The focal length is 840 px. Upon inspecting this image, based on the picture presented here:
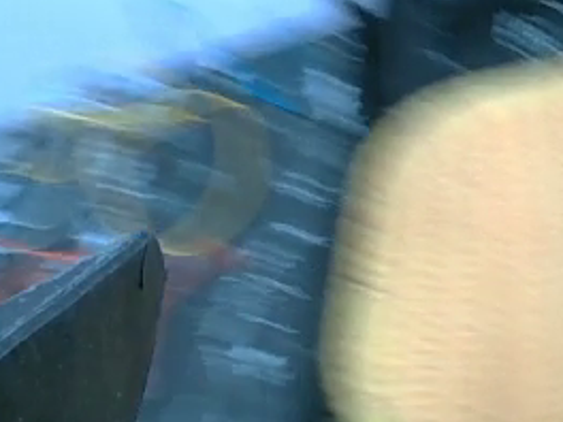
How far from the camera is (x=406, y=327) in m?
0.375

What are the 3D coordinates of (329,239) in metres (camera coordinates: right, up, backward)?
(0.030, -0.017, -0.505)

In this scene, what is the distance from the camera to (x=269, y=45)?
26.38 inches

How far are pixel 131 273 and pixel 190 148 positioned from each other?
1.676ft

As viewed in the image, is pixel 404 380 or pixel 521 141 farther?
pixel 521 141

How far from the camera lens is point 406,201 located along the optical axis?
1.355 ft

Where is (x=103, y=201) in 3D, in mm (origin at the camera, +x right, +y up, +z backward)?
(-131, 8, -656)

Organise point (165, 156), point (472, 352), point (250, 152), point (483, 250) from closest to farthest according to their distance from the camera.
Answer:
point (472, 352)
point (483, 250)
point (250, 152)
point (165, 156)

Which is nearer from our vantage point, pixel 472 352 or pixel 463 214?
pixel 472 352

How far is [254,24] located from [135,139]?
0.437ft

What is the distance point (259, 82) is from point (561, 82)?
0.299m

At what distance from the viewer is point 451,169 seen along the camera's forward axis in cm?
41.4

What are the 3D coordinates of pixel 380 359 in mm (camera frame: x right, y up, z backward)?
(44, -64, -368)

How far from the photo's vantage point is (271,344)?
1.595 feet

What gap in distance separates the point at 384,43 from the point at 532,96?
189mm

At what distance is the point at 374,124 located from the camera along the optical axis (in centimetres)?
54.9

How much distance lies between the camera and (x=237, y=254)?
54.7cm

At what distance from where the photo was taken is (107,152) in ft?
2.283

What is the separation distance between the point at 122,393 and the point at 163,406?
37.5cm

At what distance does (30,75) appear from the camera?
2.404 feet

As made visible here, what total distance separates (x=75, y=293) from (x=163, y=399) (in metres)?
0.396

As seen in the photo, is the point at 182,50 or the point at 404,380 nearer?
the point at 404,380

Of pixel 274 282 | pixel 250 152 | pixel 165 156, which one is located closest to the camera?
pixel 274 282
